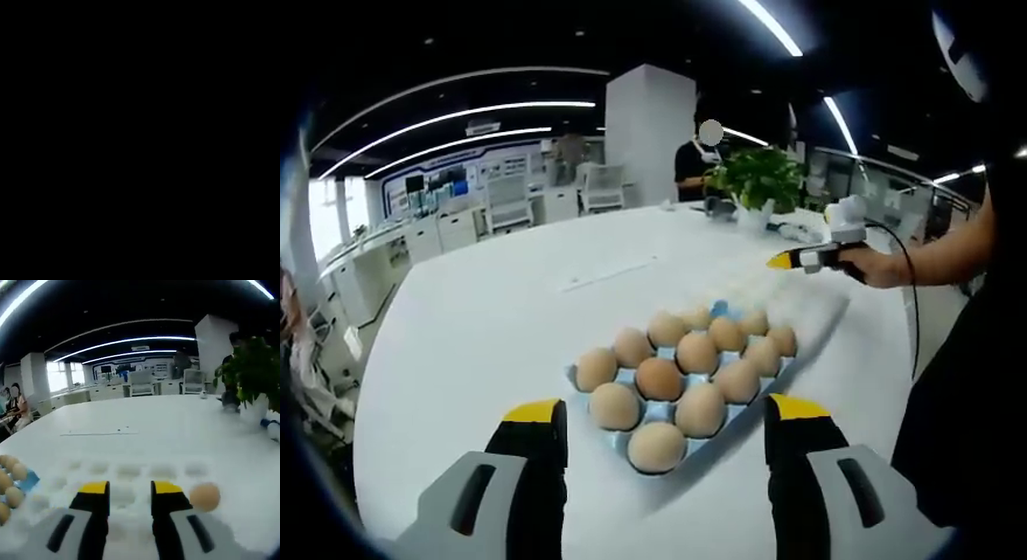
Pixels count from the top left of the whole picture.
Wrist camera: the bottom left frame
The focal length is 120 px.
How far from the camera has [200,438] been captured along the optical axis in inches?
11.80

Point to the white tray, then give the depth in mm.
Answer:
(117,481), 187 mm

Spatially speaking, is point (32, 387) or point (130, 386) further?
point (32, 387)

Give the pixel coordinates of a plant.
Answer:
[256,373]

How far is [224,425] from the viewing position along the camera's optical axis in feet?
1.151

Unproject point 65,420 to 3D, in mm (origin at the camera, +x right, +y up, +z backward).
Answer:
(-383, -2, -550)

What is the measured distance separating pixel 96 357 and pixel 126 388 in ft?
14.465

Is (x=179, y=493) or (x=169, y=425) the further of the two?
(x=169, y=425)

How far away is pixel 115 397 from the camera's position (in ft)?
8.291

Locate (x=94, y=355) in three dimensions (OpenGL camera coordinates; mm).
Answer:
(-2307, 3432, -5491)

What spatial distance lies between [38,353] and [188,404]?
483.1 centimetres

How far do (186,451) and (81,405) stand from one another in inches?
34.19

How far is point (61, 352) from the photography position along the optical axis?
385.7 centimetres

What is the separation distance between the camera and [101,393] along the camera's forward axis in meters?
2.515

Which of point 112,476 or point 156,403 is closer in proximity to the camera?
point 112,476

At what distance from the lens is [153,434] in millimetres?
345

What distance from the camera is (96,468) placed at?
22.1 cm

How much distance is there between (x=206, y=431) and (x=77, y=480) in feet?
1.152

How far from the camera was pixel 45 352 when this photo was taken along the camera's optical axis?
117.75 inches
